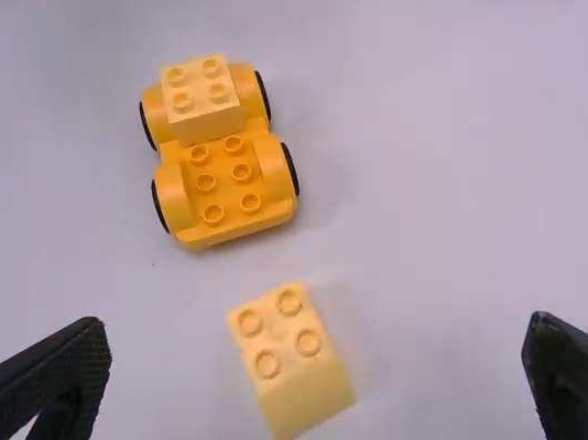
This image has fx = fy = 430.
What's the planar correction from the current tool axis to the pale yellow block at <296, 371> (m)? Left: 0.006 m, down: 0.052 m
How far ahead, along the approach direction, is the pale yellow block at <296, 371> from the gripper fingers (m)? About 0.036 m
